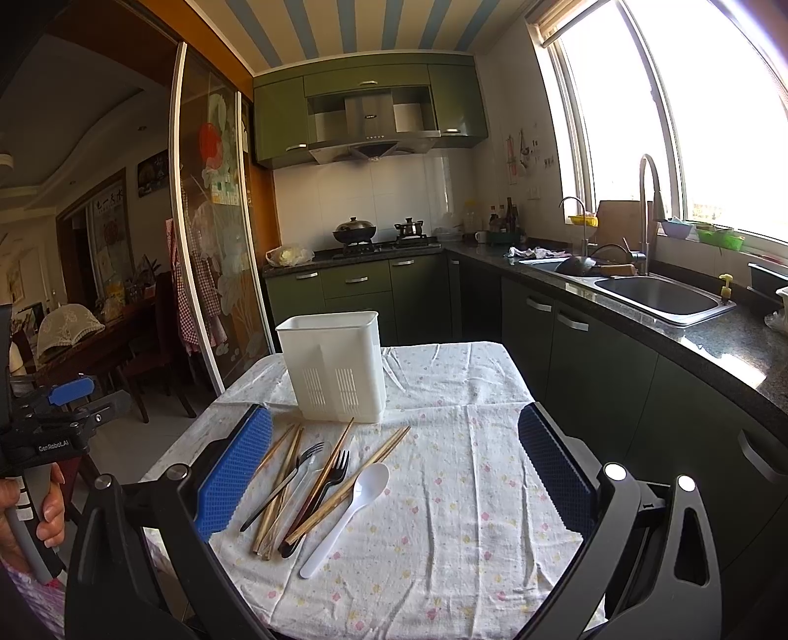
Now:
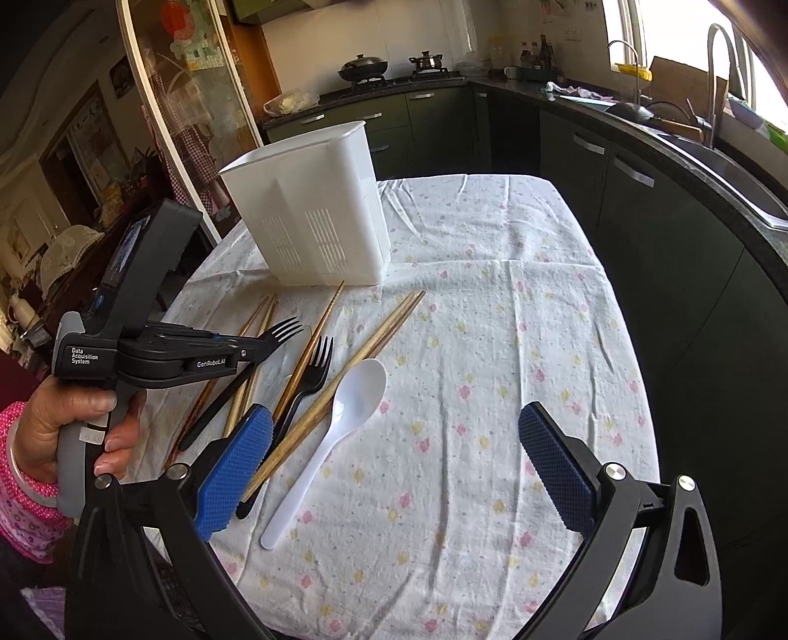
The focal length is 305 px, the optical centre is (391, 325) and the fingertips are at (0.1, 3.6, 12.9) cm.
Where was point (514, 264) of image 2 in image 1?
[470, 407]
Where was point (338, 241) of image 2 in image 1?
[355, 391]
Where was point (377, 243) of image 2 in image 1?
[379, 395]
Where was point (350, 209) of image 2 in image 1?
[365, 371]
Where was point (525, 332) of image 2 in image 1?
[477, 446]
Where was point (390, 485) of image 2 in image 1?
[394, 533]
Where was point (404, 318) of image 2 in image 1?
[397, 442]
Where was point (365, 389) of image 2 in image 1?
[374, 481]
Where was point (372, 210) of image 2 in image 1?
[378, 373]
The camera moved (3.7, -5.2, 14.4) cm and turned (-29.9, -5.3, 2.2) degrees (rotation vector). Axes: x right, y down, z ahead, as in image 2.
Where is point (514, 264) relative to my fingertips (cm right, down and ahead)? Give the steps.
Same point in image 1: (470, 407)
Lens distortion: too large to triangulate
Depth by eye ≈ 28.6 cm
Right of the camera ≈ 12.4 cm
Down from the camera ≈ -6.2 cm
From the fingertips = (right, down, depth) − fingertips = (12.4, -6.2, 28.6) − (0.1, 3.6, 12.9) = (12.3, -9.8, 15.7) cm
Is that point where the fingertips would close? no
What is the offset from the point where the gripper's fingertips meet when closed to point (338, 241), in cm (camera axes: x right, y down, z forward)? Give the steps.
Same point in image 1: (355, 391)
Lens distortion: small
Without the rotation = (355, 391) rotated by (29.9, 5.3, -2.2) degrees = (383, 229)
Parallax in x = 383 − 338 = 45 px
Pixels from centre = 383 − 391 = -8 px
Depth = (focal length × move right − pixels from centre × move ahead) / parallax = (305 × 3.7 − (-8) × 14.4) / 45 = (1128.5 − (-115.2)) / 45 = 1243.7 / 45 = 27.6 cm
Right of the camera ≈ -5.0 cm
Down from the camera ≈ -7.9 cm
From the fingertips = (right, down, depth) − fingertips = (-5.0, -7.9, 27.6) − (0.1, 3.6, 12.9) = (-5.1, -11.5, 14.7) cm
Is that point where the fingertips would close? no
